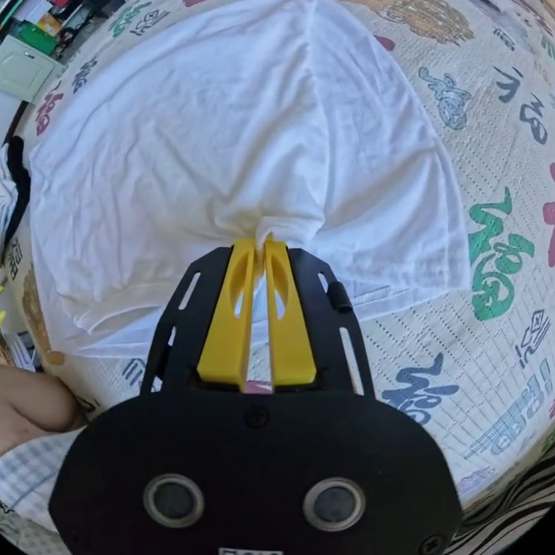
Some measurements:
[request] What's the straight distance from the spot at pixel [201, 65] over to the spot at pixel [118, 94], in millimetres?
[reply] 115 millimetres
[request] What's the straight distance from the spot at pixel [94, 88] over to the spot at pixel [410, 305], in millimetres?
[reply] 440 millimetres
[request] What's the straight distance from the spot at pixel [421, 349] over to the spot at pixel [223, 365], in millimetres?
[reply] 158 millimetres
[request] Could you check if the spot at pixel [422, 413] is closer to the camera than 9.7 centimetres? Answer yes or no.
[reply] no
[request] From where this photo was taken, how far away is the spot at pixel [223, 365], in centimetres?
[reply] 6.4 centimetres
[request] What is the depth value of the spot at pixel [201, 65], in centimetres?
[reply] 14.0 centimetres
